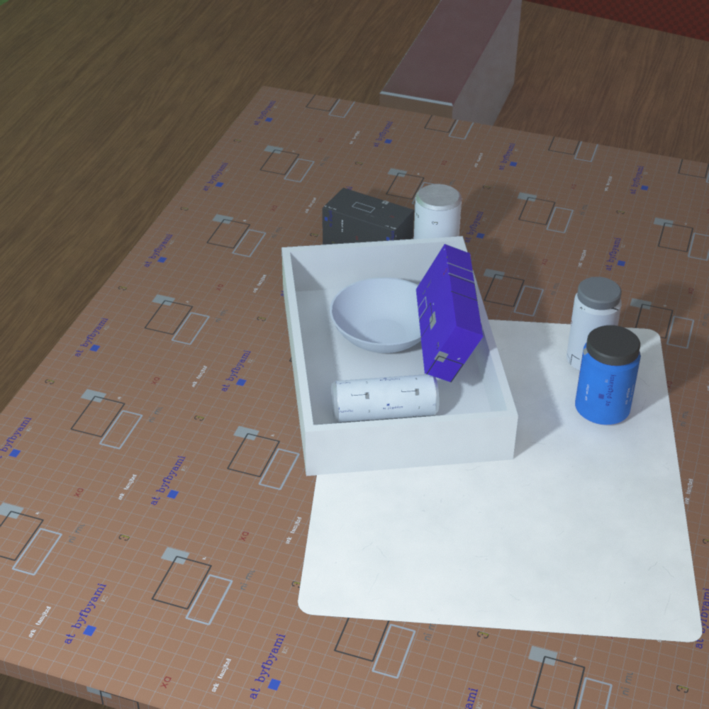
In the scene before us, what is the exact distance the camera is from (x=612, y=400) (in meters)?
1.66

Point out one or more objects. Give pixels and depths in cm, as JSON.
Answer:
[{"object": "bowl", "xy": [378, 314], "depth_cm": 185.5}, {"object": "can", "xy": [384, 398], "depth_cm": 166.2}]

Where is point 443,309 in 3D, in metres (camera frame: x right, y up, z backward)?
(0.114, 0.058, -1.688)

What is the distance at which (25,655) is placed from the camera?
4.643 ft

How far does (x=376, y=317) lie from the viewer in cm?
185.0

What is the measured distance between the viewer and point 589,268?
195.6 centimetres

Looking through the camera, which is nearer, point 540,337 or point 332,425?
point 332,425

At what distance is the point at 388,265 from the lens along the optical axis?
1.89 meters

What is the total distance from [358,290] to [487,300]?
0.19m

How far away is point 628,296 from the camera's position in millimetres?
1905

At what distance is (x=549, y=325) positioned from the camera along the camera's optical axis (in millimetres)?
1851

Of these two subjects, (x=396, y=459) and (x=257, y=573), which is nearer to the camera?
(x=257, y=573)

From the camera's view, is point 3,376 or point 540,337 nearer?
point 540,337

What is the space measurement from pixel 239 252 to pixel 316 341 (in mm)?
245

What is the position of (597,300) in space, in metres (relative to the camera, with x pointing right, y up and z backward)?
(0.313, 0.070, -1.693)

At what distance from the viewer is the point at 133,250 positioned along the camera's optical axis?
1982 mm

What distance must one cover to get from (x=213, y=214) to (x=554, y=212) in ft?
1.75

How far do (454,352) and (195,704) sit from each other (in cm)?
55.1
